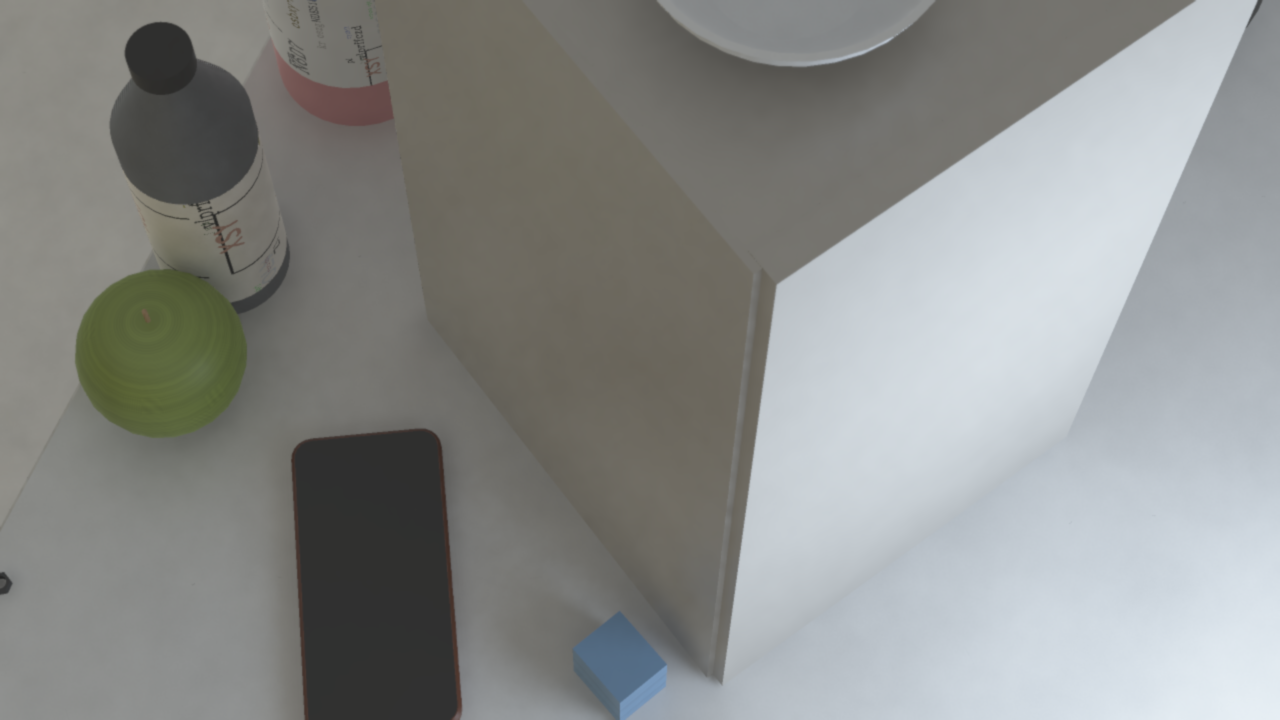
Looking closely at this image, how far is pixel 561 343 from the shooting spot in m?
1.051

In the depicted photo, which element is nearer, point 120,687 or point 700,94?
point 700,94

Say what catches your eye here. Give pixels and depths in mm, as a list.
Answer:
- block [619, 667]: 1152 mm

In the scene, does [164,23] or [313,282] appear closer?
[164,23]

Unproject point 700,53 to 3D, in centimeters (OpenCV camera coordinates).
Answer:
(2.0, -10.2, 81.8)

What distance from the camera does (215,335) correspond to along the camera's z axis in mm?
1188

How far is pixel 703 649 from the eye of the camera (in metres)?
1.158

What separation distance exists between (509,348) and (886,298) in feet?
1.022

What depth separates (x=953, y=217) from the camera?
84.4 cm

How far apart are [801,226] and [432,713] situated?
459 mm

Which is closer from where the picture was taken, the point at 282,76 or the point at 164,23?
the point at 164,23

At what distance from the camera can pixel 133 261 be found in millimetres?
1949

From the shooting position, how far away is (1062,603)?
1.205m

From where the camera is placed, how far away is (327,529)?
1208 mm

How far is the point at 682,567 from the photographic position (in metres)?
1.099

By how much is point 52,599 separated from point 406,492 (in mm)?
179

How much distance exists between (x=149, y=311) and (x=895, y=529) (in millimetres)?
370

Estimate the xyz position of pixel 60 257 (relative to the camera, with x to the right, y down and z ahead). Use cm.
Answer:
(-45.8, -8.1, 195.0)
